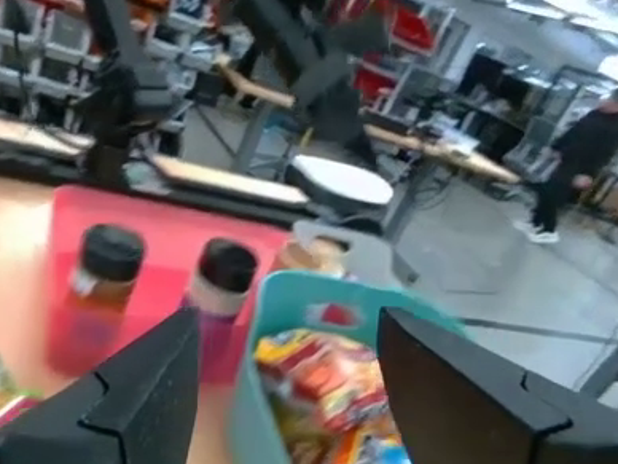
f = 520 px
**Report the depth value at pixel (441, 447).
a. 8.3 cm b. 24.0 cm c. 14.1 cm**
a

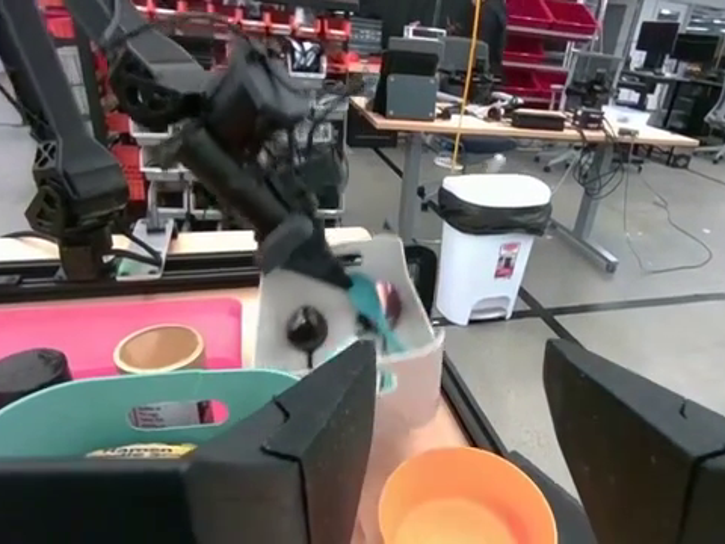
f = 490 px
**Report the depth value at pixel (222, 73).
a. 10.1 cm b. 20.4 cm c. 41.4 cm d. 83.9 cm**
c

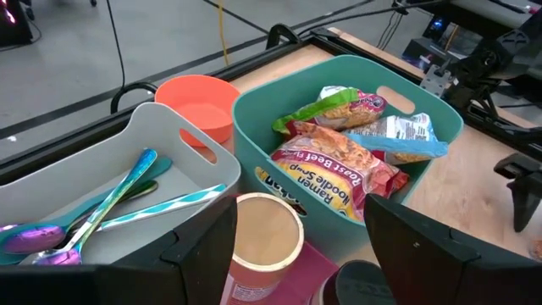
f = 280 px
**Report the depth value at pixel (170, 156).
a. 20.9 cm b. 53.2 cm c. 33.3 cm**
c

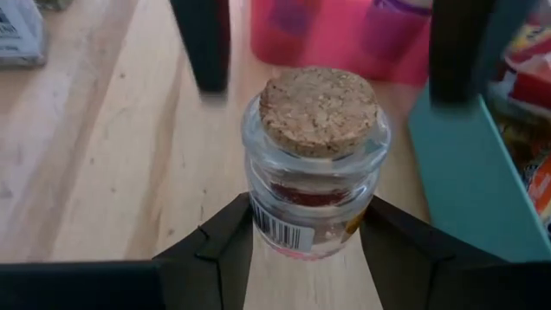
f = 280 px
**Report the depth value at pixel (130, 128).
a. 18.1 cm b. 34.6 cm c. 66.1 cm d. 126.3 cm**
a

